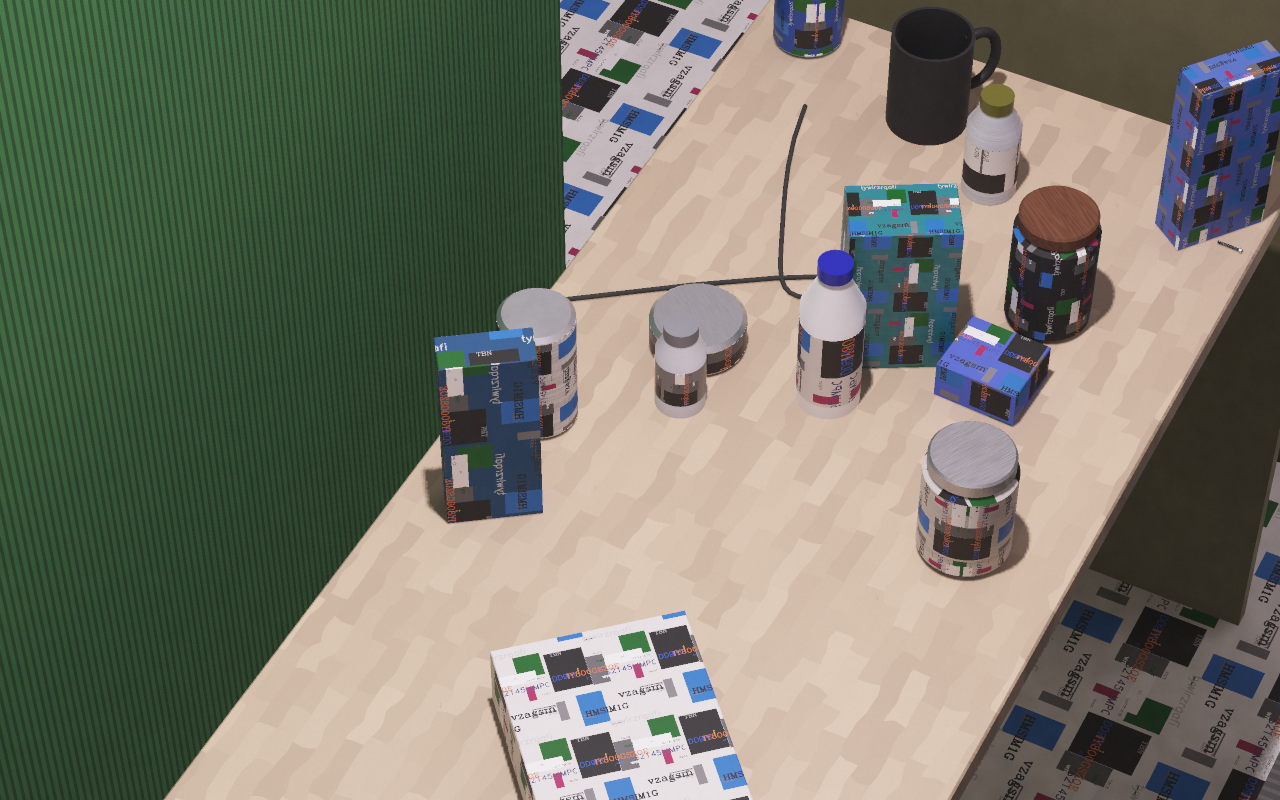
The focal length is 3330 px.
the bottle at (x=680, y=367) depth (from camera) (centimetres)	278
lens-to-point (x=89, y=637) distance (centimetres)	291
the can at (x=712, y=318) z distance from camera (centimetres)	286
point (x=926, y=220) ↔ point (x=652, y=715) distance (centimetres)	50
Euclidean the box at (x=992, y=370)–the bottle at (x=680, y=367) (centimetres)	27
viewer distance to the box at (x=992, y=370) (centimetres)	282
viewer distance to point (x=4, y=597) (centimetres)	274
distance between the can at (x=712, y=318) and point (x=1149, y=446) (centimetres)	39
